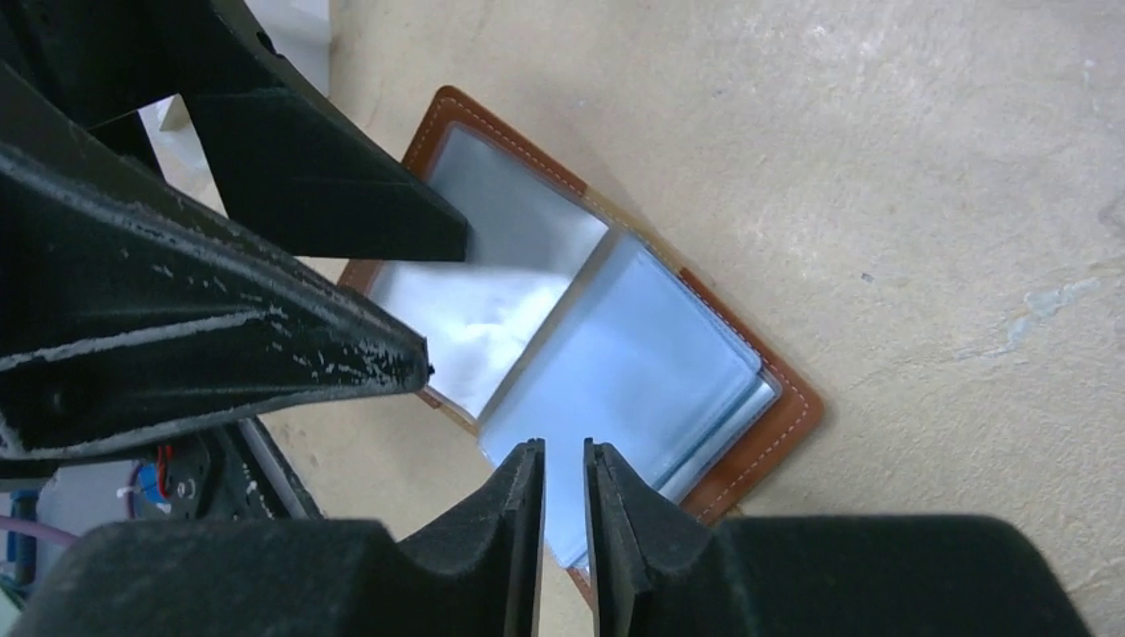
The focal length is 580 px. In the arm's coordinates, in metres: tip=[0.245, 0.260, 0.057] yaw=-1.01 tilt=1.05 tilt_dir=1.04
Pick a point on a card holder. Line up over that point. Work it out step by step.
Card holder: at (494, 308)
Spot straight below the gripper: (644, 418)
Offset right in the image ~ -0.054 m
Offset up in the image ~ 0.036 m
Image right, in the arm's axes = (cos(yaw), sin(yaw)) = (cos(-1.01), sin(-1.01)) = (0.532, -0.847)
Image up, in the arm's axes = (-sin(yaw), cos(yaw)) = (0.847, 0.532)
Move = offset right * image right + offset up * image up = -0.054 * (0.532, -0.847) + 0.036 * (0.847, 0.532) = (0.002, 0.065) m
Target = tip + move = (0.245, 0.260) + (0.002, 0.065) = (0.247, 0.325) m
Distance to move = sqrt(0.002**2 + 0.065**2) = 0.065 m
Lined up before the move (within 0.02 m)? 0.065 >= 0.02, so no
